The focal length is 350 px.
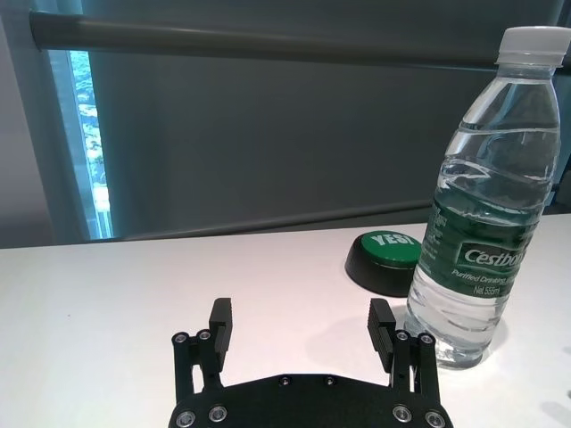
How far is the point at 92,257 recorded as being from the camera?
36.6cm

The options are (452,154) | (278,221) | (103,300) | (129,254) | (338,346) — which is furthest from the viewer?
(278,221)

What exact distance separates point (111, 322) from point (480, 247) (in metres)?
0.277

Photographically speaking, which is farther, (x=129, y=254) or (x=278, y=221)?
(x=278, y=221)

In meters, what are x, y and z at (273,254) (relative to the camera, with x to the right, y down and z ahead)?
(-0.010, 0.046, 0.392)

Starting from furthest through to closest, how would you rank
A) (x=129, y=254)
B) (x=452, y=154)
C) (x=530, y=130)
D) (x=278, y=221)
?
(x=278, y=221) → (x=129, y=254) → (x=452, y=154) → (x=530, y=130)

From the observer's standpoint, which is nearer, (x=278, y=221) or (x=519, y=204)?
(x=519, y=204)

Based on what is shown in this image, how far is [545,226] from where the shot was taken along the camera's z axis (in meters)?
0.497

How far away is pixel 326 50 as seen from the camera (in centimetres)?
63.8

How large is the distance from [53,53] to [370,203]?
2.625 ft

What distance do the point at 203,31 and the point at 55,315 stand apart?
18.26 inches

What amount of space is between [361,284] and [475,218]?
0.505ft

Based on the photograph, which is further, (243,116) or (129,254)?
(243,116)

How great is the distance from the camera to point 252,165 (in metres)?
0.847

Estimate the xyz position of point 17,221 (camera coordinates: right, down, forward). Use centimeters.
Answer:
(-30.9, 1.0, 40.4)

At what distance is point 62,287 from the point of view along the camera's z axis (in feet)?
1.039

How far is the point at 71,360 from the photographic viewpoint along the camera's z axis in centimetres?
24.3

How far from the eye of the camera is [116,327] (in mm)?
275

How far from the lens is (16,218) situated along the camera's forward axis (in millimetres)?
402

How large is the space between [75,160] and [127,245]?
45.9cm

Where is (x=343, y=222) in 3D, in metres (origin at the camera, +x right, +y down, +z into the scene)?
(0.157, 0.023, 0.894)

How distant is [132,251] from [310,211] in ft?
1.966

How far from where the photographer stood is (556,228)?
0.495m
